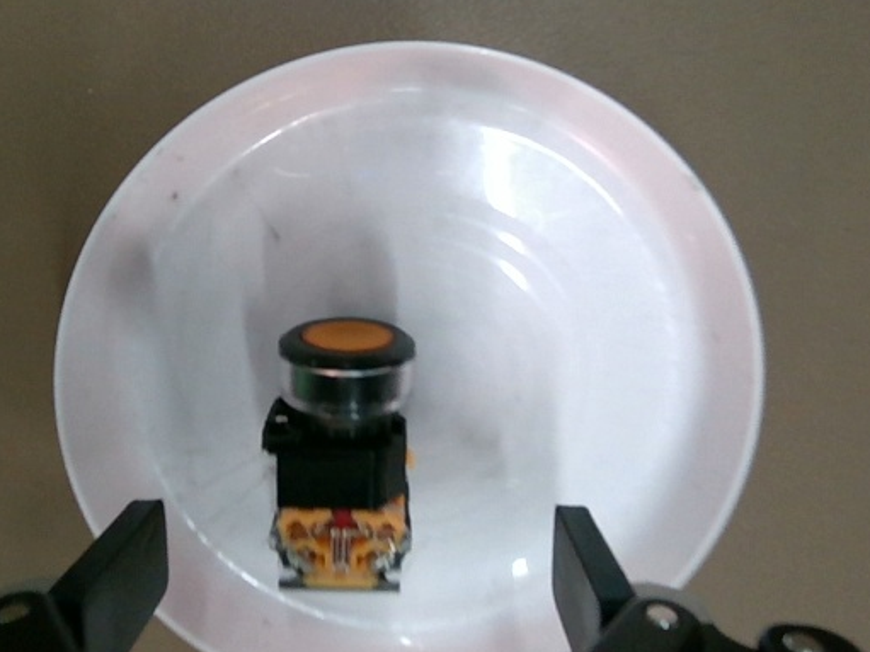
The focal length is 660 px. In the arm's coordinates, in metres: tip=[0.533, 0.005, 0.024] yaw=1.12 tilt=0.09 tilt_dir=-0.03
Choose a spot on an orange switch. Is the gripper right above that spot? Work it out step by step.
Orange switch: at (344, 443)
Going straight down, the gripper lands at: (366, 521)
Error right in the picture ≈ -0.005 m
Error up in the picture ≈ 0.021 m
Picture right, in the arm's axes = (cos(yaw), sin(yaw)) = (cos(1.12), sin(1.12)) = (0.436, 0.900)
Picture up, in the arm's axes = (-sin(yaw), cos(yaw)) = (-0.900, 0.436)
Move = error right × picture right + error up × picture up = -0.005 × (0.436, 0.900) + 0.021 × (-0.900, 0.436) = (-0.021, 0.005) m
Target = tip + move = (0.533, 0.005) + (-0.021, 0.005) = (0.512, 0.010) m
Distance to move = √((-0.021)² + 0.005²) = 0.022 m
Lined up (within 0.02 m)? 0.022 ≥ 0.02, so no
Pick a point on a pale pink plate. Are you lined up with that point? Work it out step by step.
Pale pink plate: at (627, 210)
Going straight down, the gripper lands at: (366, 521)
Error right in the picture ≈ 0.068 m
Error up in the picture ≈ 0.075 m
Picture right, in the arm's axes = (cos(yaw), sin(yaw)) = (cos(1.12), sin(1.12)) = (0.436, 0.900)
Picture up, in the arm's axes = (-sin(yaw), cos(yaw)) = (-0.900, 0.436)
Move = error right × picture right + error up × picture up = 0.068 × (0.436, 0.900) + 0.075 × (-0.900, 0.436) = (-0.038, 0.094) m
Target = tip + move = (0.533, 0.005) + (-0.038, 0.094) = (0.495, 0.099) m
Distance to move = √((-0.038)² + 0.094²) = 0.101 m
Lined up (within 0.02 m)? 0.101 ≥ 0.02, so no
